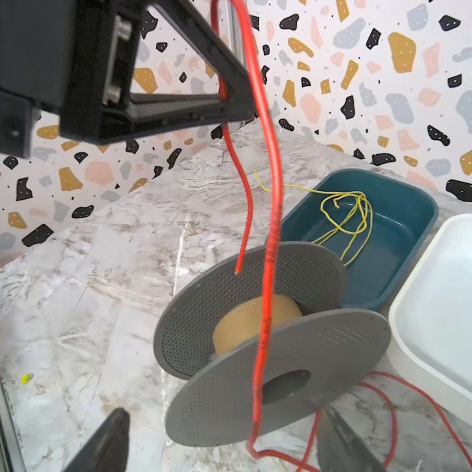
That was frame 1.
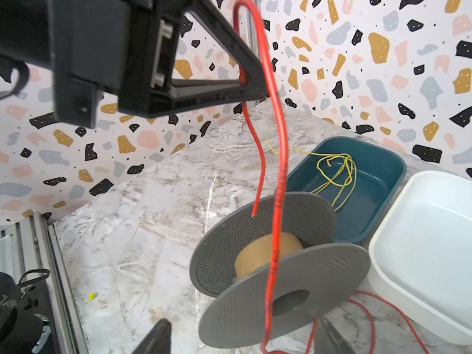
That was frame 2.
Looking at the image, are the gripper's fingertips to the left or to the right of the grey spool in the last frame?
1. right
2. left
2
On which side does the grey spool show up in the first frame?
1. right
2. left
1
